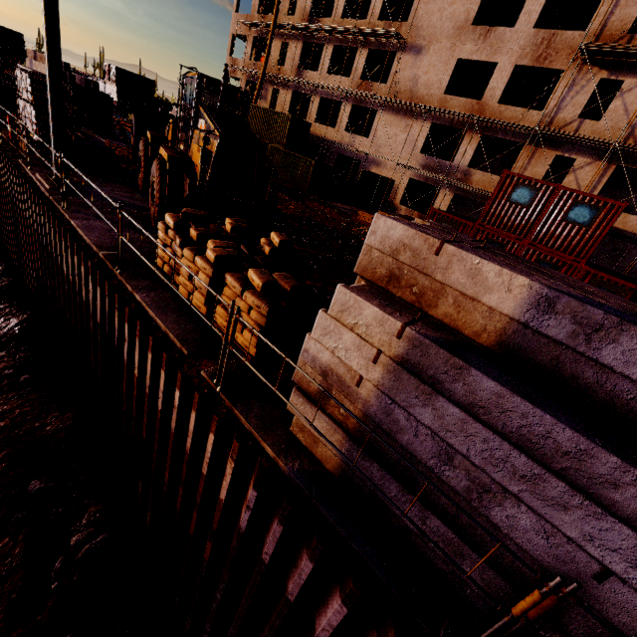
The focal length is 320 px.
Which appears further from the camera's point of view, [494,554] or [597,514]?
[494,554]

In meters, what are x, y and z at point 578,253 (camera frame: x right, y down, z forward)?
(11.22, -2.81, 13.73)

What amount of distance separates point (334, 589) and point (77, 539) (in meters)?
6.79

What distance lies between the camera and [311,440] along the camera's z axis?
4160mm

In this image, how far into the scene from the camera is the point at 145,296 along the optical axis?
20.4 ft

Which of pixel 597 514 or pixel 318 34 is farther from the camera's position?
pixel 318 34

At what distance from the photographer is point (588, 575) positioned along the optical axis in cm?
238

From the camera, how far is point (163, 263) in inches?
278

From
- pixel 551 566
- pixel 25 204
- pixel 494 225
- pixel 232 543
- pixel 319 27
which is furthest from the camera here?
pixel 319 27

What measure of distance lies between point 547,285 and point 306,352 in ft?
8.47

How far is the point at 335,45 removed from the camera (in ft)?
93.1

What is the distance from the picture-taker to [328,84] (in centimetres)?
2931

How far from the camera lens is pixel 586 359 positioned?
106 inches

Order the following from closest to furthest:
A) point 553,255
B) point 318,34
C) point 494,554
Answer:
point 494,554 → point 553,255 → point 318,34

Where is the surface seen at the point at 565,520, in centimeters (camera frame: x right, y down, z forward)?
(187, 153, 241)

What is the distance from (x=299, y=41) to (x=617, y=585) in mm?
40483

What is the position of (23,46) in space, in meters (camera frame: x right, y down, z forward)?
(-47.92, -44.20, 51.72)

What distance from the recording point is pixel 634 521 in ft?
7.13

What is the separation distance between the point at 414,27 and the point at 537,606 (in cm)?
3259

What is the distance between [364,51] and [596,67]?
16740 millimetres

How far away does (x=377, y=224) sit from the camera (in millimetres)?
3715

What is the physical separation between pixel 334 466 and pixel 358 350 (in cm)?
160
